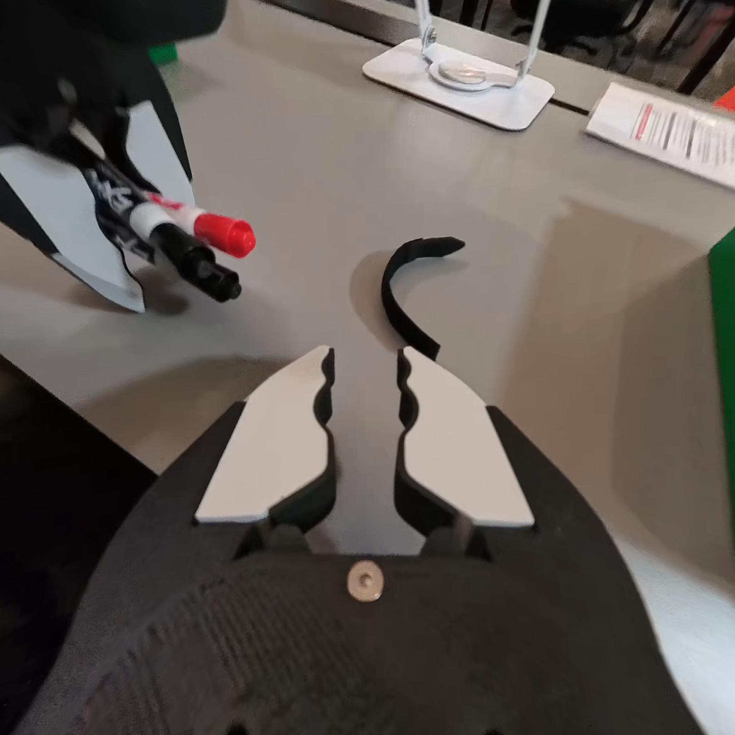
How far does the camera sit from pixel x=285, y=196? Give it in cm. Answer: 27.0 cm.
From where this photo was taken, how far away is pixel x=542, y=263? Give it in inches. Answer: 10.1 in.
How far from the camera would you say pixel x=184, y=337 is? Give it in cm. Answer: 19.5 cm.
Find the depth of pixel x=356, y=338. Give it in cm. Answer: 20.7 cm.
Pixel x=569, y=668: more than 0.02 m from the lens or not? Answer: Yes.
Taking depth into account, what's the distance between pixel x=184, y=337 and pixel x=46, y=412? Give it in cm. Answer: 11.0 cm.
